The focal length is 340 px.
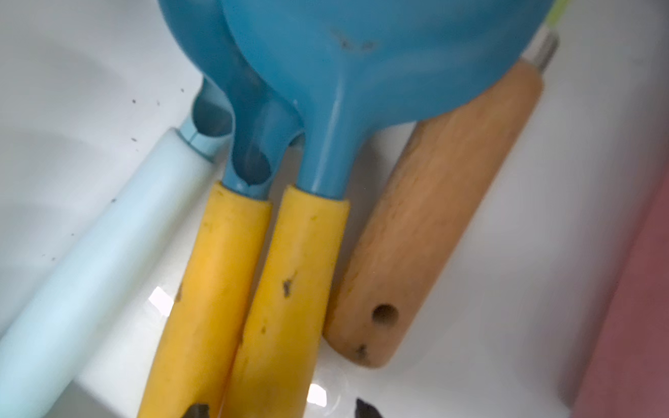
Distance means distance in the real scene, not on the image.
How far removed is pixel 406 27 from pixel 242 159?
46 mm

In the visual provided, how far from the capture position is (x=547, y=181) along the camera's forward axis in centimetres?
11.1

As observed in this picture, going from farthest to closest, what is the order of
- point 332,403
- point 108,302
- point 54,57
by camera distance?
point 332,403
point 108,302
point 54,57

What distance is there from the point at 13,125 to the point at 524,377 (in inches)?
6.34

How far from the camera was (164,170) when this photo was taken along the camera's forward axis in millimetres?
89

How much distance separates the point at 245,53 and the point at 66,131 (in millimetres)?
55

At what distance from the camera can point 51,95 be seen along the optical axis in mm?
78

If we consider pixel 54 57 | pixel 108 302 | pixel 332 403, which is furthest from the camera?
pixel 332 403

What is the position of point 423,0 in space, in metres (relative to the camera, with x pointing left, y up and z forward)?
(-0.018, 0.041, 0.077)

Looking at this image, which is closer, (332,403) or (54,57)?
(54,57)

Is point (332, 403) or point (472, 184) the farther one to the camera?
point (332, 403)

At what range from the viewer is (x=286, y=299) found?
0.09 meters

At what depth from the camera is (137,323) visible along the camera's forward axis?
0.11 m

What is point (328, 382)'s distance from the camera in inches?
4.59

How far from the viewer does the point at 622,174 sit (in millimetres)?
112

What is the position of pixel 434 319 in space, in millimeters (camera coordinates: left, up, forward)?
(-31, -33, 115)

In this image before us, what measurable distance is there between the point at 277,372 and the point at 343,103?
0.07m

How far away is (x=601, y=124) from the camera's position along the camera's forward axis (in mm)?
110

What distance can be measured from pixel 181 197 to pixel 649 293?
122 mm

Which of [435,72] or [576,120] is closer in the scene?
[435,72]

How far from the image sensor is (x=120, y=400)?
112 millimetres

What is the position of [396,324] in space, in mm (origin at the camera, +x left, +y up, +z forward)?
(-16, -29, 93)
